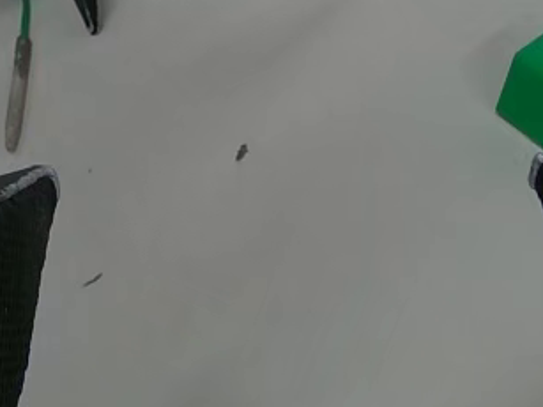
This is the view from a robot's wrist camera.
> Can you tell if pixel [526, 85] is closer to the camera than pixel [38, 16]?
yes
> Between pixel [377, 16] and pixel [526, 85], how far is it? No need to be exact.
7 centimeters
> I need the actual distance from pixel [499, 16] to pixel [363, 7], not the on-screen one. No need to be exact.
5 centimeters
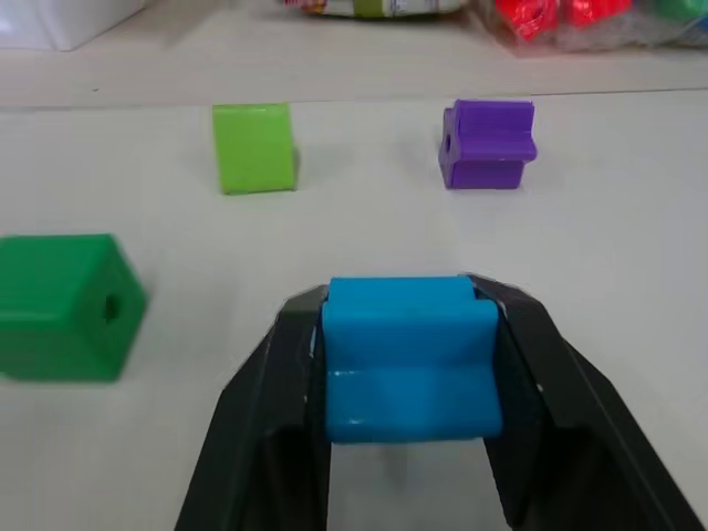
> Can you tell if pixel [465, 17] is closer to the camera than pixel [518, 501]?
no
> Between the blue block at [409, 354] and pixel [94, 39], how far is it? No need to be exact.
39 centimeters
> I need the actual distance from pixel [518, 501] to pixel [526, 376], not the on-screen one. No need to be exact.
2 centimeters
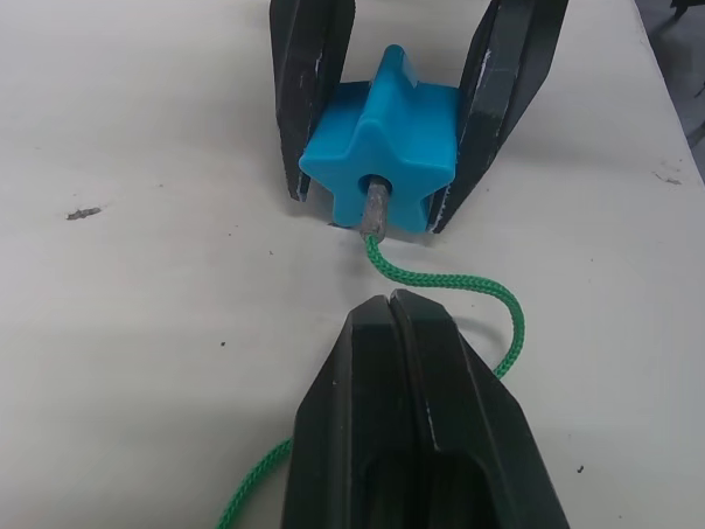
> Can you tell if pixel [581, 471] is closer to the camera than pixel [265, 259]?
yes
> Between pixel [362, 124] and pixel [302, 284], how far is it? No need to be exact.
4 centimeters
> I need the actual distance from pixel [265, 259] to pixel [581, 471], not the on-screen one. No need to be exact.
8 centimeters
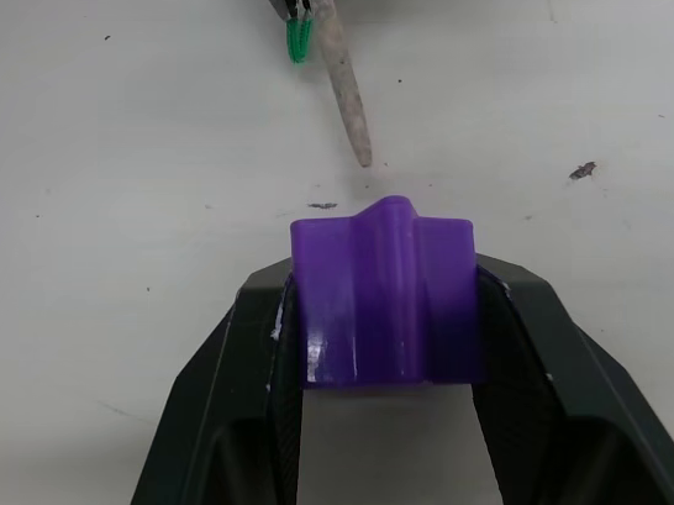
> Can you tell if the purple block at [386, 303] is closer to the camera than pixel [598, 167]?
yes
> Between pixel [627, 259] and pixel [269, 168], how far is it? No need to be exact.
8 centimeters
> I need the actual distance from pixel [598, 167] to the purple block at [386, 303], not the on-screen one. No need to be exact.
7 centimeters
